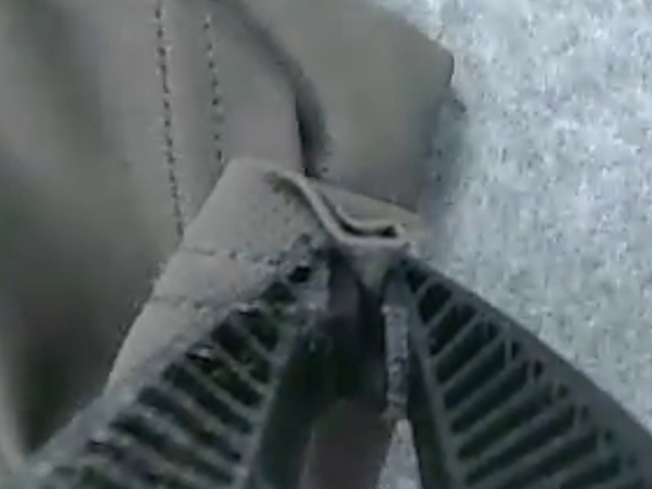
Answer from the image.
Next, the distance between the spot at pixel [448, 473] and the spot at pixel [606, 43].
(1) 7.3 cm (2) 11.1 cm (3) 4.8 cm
2
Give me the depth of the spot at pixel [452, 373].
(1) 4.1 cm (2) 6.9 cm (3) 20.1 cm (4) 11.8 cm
4
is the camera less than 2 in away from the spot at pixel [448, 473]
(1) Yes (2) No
2
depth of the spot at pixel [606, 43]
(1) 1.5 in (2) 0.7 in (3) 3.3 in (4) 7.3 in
4
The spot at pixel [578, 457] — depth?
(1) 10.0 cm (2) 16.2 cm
1
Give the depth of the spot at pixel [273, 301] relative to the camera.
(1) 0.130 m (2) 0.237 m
1
